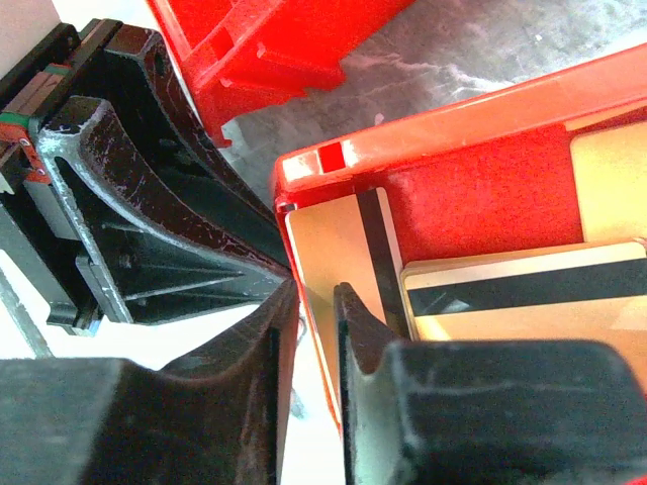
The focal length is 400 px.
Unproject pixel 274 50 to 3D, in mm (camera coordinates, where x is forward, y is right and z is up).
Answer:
(122, -17, 58)

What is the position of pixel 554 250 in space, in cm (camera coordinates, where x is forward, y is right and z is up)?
(14.5, 8.2, -0.4)

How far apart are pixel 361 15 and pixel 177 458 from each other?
14.5 centimetres

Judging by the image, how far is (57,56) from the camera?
120mm

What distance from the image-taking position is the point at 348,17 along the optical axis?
0.135 meters

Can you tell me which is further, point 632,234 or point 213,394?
point 632,234

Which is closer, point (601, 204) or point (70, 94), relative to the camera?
point (70, 94)

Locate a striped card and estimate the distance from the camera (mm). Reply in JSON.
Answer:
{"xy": [339, 253], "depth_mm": 154}

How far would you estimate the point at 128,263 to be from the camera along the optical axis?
14.3cm

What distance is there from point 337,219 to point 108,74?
0.302ft

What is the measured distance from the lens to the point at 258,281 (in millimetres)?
169

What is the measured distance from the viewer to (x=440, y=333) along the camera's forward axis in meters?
0.167

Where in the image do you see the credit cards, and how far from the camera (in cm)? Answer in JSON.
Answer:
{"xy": [485, 288], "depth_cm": 15.5}

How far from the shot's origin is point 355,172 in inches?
4.07

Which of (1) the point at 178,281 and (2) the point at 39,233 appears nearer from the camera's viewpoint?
(2) the point at 39,233

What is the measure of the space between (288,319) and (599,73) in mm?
100

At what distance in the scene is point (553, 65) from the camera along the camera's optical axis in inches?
5.58

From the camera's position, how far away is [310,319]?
0.154 m

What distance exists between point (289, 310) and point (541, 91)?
9.1 centimetres
